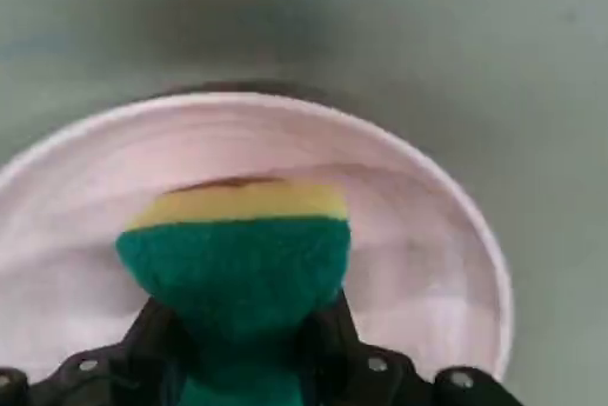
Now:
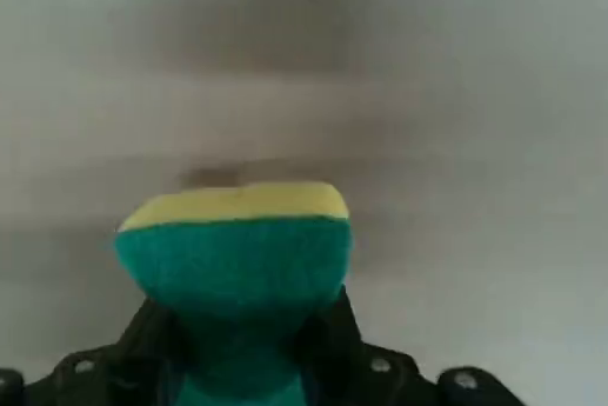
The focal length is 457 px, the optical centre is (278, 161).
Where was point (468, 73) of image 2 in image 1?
out of view
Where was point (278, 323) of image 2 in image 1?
moved
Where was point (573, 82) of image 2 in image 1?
out of view
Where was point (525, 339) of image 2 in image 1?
out of view
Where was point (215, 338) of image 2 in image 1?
moved
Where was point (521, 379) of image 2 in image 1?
out of view
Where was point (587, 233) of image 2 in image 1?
out of view
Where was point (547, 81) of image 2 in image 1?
out of view
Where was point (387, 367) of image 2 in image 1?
on the gripper
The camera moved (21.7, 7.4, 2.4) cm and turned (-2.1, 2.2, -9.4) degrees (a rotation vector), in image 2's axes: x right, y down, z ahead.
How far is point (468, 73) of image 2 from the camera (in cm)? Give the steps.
In image 1: out of view, so can't triangulate
Depth ≈ 16.1 cm
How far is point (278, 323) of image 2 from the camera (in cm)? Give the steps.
In image 1: it moved, so can't triangulate
Depth ≈ 12.6 cm
